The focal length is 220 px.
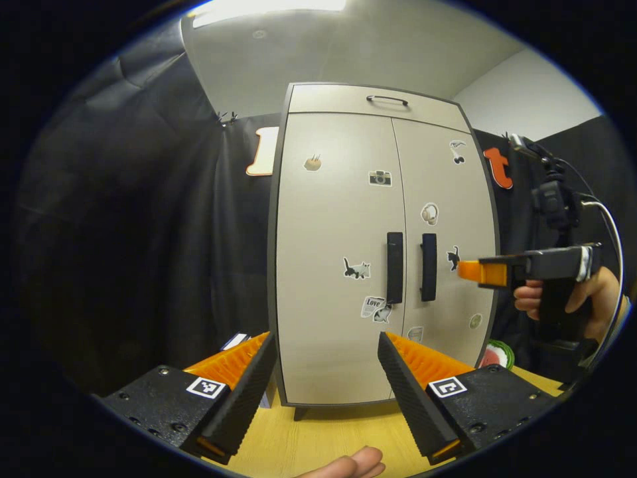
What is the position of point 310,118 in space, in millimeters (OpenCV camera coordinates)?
(-20, -306, 405)

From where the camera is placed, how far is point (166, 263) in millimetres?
523

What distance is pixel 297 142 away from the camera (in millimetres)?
396

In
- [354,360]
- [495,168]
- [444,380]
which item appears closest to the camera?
[444,380]

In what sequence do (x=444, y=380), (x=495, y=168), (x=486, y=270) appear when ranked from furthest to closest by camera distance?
(x=495, y=168) > (x=486, y=270) > (x=444, y=380)

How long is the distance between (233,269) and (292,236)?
1.700 feet

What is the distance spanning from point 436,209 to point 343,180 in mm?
194

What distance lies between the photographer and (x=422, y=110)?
16.01 inches

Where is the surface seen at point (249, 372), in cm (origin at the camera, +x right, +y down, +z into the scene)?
(-3.7, 7.9, 8.7)

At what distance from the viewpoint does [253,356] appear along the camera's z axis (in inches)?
4.14

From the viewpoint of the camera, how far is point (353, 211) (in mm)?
375

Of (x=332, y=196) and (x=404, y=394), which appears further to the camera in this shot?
(x=332, y=196)

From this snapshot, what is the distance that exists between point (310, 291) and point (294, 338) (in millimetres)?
115

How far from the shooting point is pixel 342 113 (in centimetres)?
40.6

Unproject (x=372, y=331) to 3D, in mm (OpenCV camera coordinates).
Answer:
(101, 199, 358)

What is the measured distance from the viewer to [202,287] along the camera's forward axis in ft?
2.308

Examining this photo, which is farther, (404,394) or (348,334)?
(348,334)

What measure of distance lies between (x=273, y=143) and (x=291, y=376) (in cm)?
93.0

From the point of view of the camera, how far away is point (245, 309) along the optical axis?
0.770 metres

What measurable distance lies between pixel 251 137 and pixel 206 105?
0.290 m

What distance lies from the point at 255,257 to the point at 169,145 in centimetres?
55.8

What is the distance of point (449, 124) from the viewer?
0.399 m

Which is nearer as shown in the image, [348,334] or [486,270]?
[486,270]
